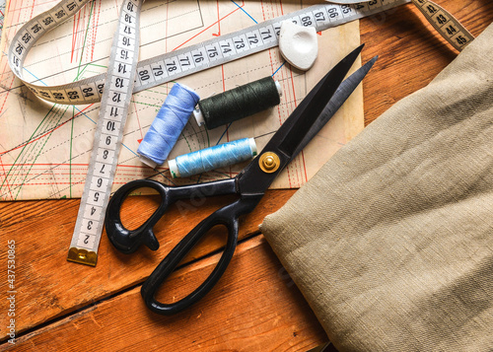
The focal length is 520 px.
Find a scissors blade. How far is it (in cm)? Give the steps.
Position in the image: (295, 130)
Edge pixels: (244, 193), (362, 45)
Size in pixels = √((362 - 244)² + (193 - 45)²) = 189 px
True size ≈ 13.2 cm
Depth = focal length · true size / size in pixels = 520 · 13.2 / 189 = 36.3 cm
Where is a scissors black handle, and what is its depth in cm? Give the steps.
Position in the image: (167, 199)
Edge pixels: (106, 232), (234, 178)
Size in pixels = √((234 - 106)² + (232 - 178)²) = 139 px
True size ≈ 9.5 cm
Depth = focal length · true size / size in pixels = 520 · 9.5 / 139 = 35.5 cm
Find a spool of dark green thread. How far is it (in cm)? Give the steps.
Position in the image: (238, 103)
Edge pixels: (195, 118), (280, 88)
Size in pixels = √((280 - 195)² + (118 - 88)²) = 90 px
True size ≈ 6.4 cm
Depth = focal length · true size / size in pixels = 520 · 6.4 / 90 = 37.0 cm
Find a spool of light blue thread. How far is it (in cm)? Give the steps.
Position in the image: (212, 158)
Edge pixels: (170, 170), (255, 146)
Size in pixels = √((255 - 170)² + (170 - 146)²) = 88 px
True size ≈ 6.3 cm
Depth = focal length · true size / size in pixels = 520 · 6.3 / 88 = 37.2 cm
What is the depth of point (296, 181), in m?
0.387
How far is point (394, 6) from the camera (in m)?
0.403
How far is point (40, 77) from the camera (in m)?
0.398
